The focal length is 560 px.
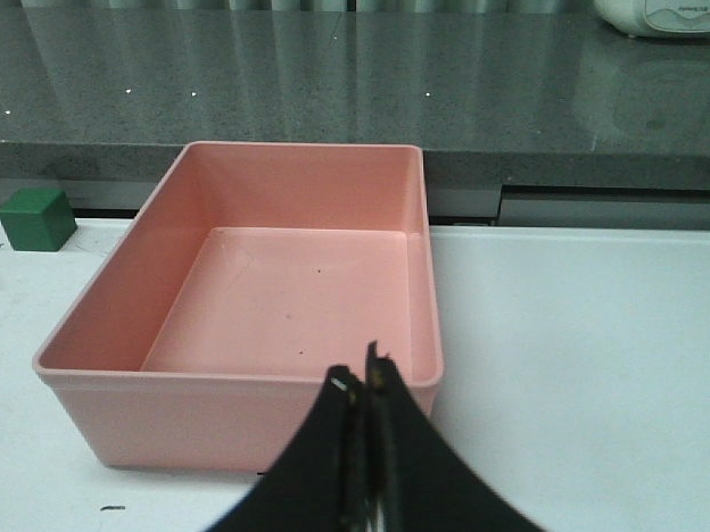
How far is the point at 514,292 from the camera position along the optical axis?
540mm

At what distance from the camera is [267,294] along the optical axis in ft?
1.74

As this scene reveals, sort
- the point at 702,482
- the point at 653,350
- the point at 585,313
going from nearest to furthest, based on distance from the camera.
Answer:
the point at 702,482, the point at 653,350, the point at 585,313

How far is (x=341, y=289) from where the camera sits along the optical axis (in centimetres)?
53.9

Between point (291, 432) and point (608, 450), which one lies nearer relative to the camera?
point (291, 432)

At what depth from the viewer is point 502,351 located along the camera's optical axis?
0.48 meters

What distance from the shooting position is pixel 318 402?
0.10 m

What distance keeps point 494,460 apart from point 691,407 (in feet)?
0.54

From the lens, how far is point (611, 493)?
14.71 inches

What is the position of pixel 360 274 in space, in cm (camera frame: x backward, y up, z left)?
(-55.8, -0.8, -0.5)

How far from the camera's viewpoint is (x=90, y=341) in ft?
1.26

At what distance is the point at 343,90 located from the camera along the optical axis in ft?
2.40

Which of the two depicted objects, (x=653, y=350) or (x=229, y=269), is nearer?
(x=653, y=350)

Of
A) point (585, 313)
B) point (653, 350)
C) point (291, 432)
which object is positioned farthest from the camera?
point (585, 313)

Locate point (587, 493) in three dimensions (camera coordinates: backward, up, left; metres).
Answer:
(-0.374, -0.149, -0.152)

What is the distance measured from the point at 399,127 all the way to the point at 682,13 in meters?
0.56

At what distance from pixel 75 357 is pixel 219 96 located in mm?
445

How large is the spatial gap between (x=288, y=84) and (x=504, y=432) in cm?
53.7

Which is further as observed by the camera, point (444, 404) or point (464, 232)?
point (464, 232)

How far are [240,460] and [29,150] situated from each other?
0.44m

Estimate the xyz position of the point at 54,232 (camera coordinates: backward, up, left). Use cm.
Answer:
(-59.2, 3.5, 31.7)

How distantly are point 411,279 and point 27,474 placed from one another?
331mm

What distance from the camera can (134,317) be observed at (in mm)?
446
